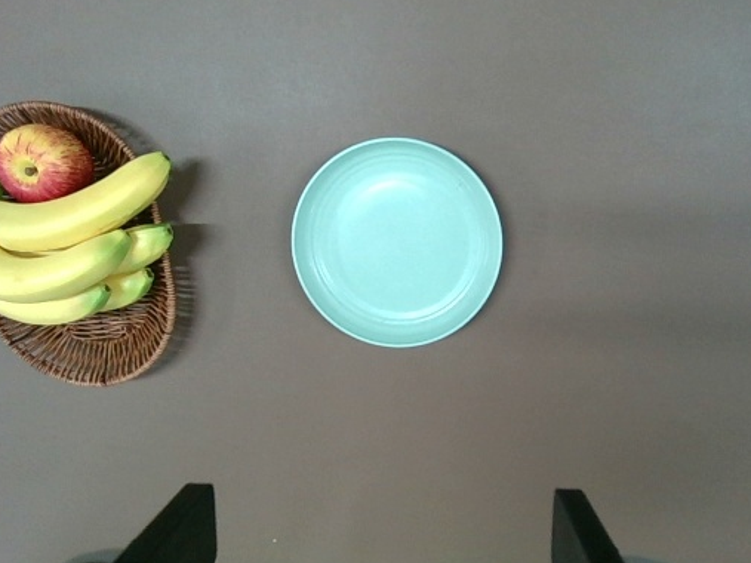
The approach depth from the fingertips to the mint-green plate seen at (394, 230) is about 404 millimeters.
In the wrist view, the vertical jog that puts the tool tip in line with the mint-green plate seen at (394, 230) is 99 millimeters up.
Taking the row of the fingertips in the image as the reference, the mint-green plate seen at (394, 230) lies above it.
